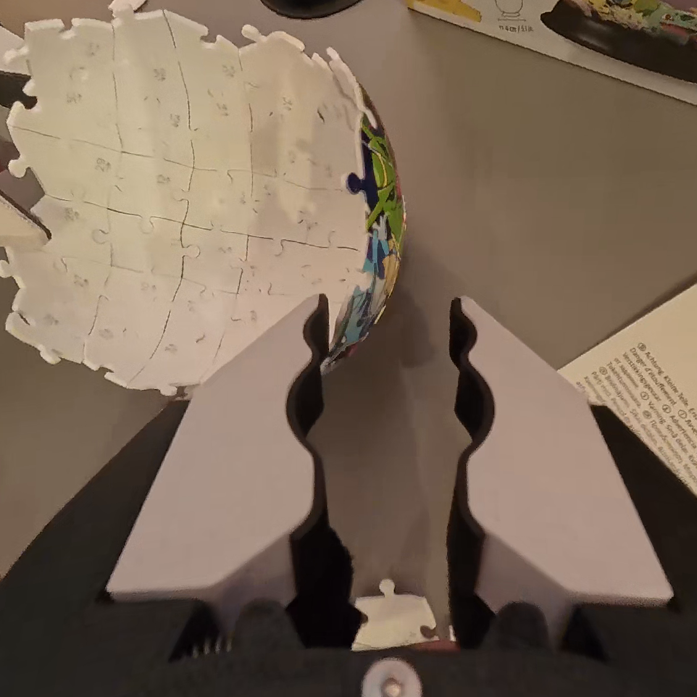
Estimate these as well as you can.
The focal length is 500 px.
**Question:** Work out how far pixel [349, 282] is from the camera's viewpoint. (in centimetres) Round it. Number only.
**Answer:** 18

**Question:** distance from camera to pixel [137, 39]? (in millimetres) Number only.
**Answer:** 164

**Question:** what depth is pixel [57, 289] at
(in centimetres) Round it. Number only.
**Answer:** 19

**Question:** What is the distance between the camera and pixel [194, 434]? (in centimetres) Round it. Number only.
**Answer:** 9

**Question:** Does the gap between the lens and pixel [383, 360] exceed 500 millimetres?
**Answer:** No.

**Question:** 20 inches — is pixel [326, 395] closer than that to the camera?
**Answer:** Yes.

